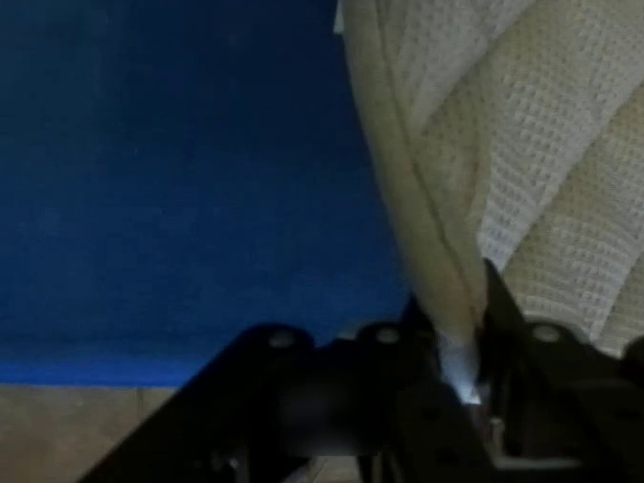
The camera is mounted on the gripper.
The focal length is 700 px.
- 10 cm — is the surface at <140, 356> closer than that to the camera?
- No
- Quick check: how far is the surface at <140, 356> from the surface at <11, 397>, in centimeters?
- It comes to 107.0 cm.
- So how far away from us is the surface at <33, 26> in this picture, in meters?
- That's 0.252 m.
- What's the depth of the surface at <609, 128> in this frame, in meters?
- It's 0.219 m away.
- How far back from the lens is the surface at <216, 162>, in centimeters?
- Maybe 27.3 cm.
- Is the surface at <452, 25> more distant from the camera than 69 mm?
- Yes
